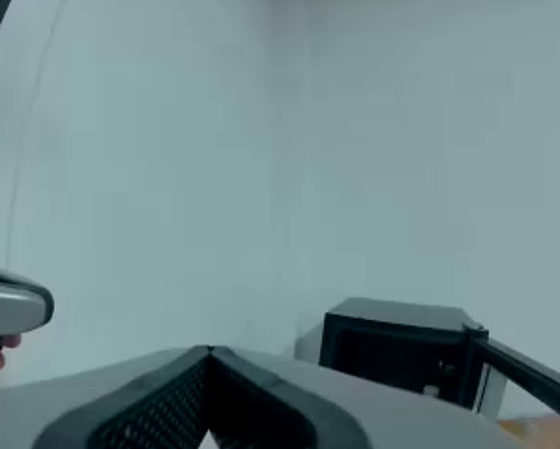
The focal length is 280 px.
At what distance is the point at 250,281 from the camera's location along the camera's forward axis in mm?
1018

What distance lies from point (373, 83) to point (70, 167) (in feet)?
3.61

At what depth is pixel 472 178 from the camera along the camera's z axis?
906 millimetres

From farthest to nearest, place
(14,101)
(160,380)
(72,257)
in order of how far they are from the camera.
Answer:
(72,257) → (14,101) → (160,380)

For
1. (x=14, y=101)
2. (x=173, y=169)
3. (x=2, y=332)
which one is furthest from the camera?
(x=173, y=169)

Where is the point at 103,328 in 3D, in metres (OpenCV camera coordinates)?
(-0.356, 0.224, 0.494)

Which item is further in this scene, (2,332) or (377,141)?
(377,141)

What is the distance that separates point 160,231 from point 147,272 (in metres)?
0.10

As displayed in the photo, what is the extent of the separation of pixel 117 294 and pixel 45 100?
41.9 centimetres

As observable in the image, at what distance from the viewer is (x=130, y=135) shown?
1.795 ft

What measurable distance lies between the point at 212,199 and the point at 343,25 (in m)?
1.01

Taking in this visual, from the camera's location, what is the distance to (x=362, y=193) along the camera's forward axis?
105.5cm

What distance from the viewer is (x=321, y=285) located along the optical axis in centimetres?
108.2

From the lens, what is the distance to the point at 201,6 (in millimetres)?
741

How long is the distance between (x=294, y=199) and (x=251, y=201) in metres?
0.18

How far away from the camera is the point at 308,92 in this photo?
1.14 meters

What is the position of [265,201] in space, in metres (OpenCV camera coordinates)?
(-0.057, -0.092, 1.106)

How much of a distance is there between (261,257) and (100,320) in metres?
0.67

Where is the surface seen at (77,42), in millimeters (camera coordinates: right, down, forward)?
(-387, -372, 407)

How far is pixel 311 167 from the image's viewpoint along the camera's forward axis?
1.14 metres

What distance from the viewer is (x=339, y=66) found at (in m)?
1.12

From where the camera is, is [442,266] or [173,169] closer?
[173,169]

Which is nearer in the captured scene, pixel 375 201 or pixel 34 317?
pixel 34 317
